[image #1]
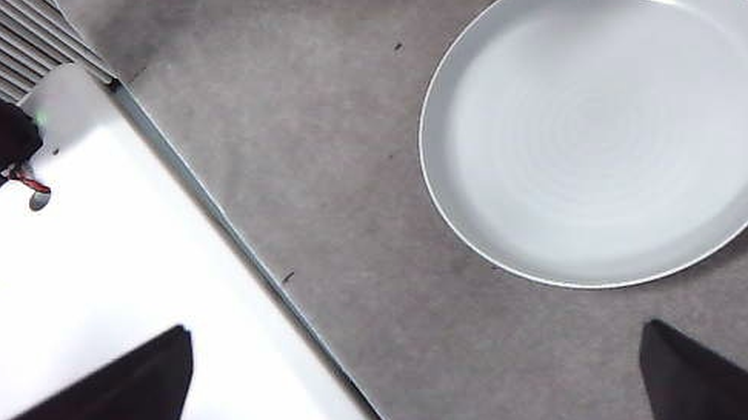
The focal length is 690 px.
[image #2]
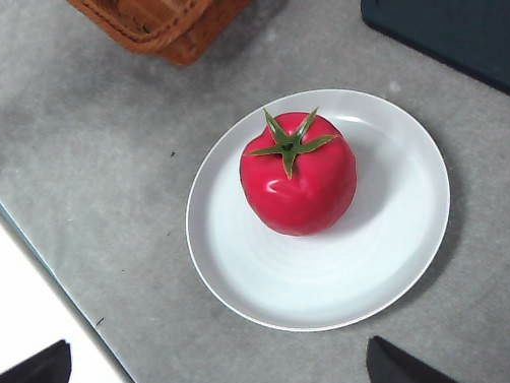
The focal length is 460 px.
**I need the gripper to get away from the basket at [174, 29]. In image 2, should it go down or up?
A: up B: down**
B: down

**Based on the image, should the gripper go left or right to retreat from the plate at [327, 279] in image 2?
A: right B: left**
B: left

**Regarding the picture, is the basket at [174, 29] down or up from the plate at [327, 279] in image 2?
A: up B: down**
A: up

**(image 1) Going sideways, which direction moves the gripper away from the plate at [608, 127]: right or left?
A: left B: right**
A: left

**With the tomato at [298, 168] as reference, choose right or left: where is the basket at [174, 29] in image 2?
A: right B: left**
B: left

